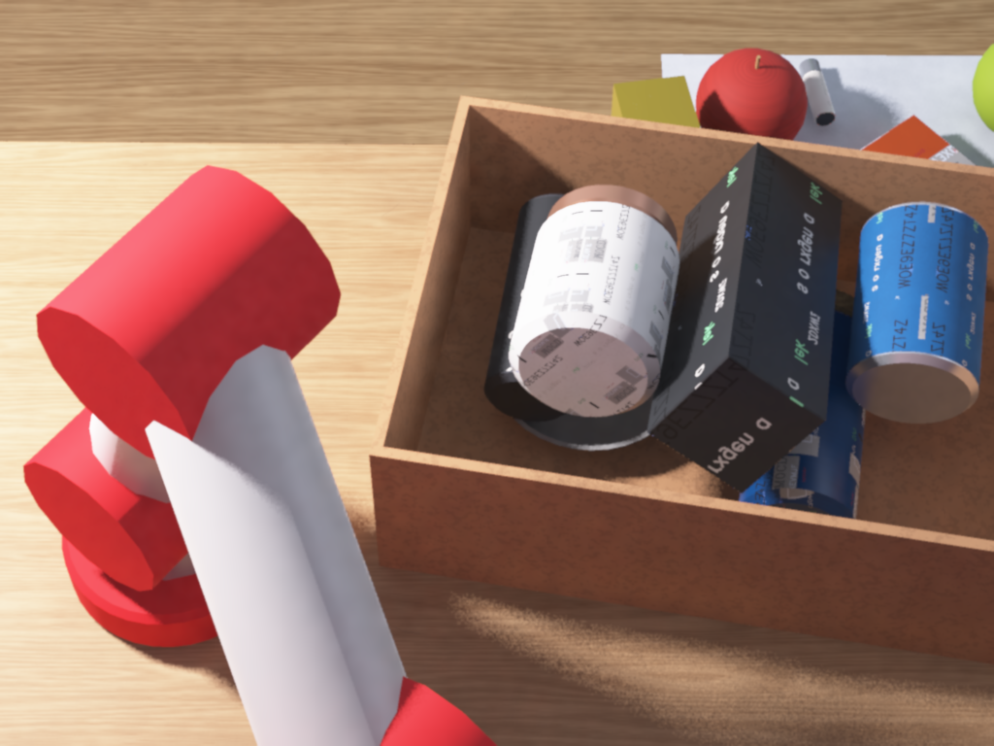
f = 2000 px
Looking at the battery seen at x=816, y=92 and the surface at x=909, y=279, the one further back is the battery seen at x=816, y=92.
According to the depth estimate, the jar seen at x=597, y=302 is 1.063 metres from the camera.
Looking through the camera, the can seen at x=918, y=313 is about 1.115 metres away.
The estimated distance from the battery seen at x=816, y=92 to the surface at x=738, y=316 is 0.347 metres.
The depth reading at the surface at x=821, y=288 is 1.124 metres.
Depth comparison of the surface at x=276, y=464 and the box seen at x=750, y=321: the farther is the box seen at x=750, y=321.
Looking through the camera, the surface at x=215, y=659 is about 1.126 metres away.
